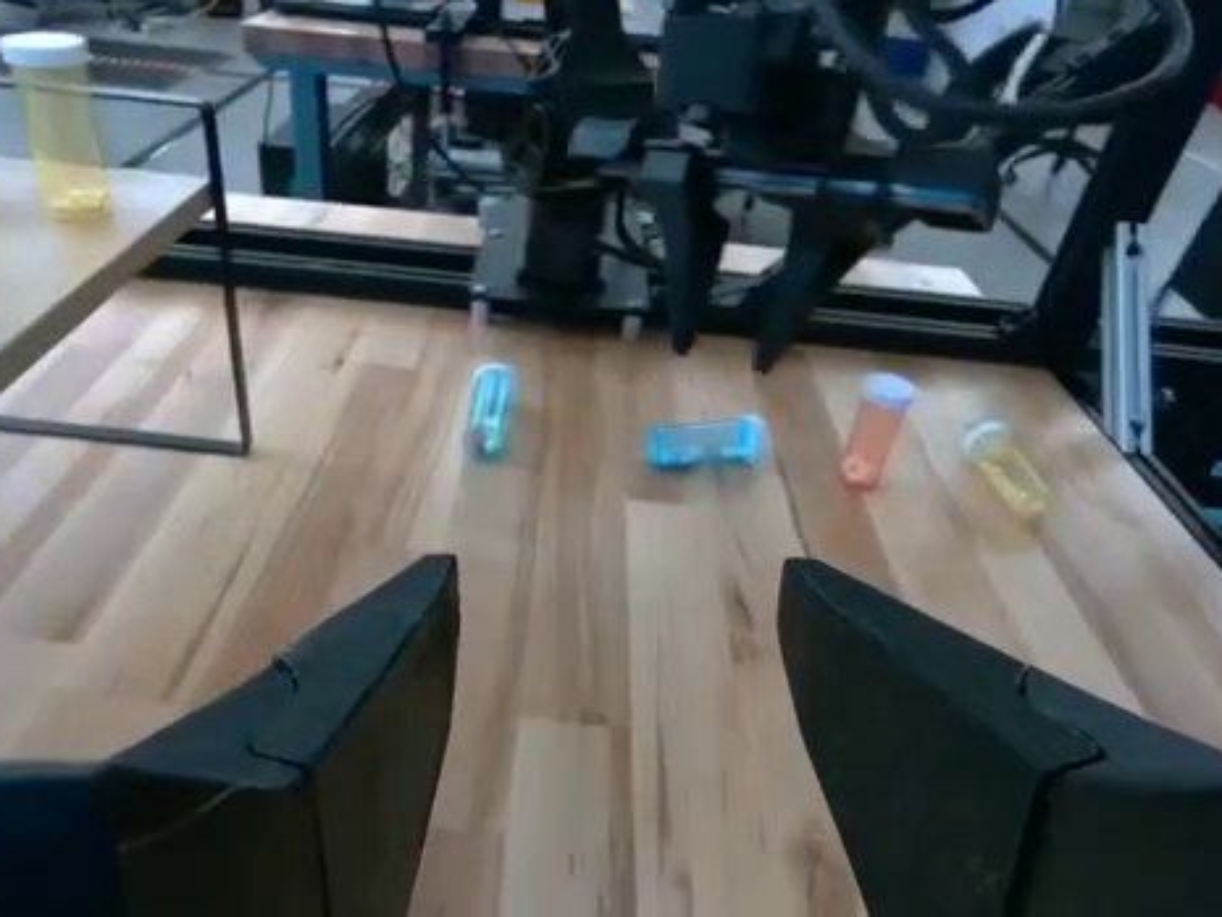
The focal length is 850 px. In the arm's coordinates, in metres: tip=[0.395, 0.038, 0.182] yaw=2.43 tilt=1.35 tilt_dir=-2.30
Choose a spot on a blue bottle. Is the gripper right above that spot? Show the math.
Blue bottle: at (705, 445)
Where the gripper would land: below the picture
Gap right in the picture: about 0.083 m
Gap up in the picture: about 0.320 m
Picture right, in the arm's axes = (cos(yaw), sin(yaw)) = (cos(2.43), sin(2.43)) = (-0.757, 0.653)
Picture up, in the arm's axes = (-sin(yaw), cos(yaw)) = (-0.653, -0.757)
Move = gap right * picture right + gap up * picture up = 0.083 * (-0.757, 0.653) + 0.320 * (-0.653, -0.757) = (-0.272, -0.188) m
Goal = tip + move = (0.395, 0.038) + (-0.272, -0.188) = (0.123, -0.150) m
Length of the move = sqrt((-0.272)^2 + (-0.188)^2) = 0.331 m
Lined up (within 0.02 m)? 0.331 >= 0.02, so no
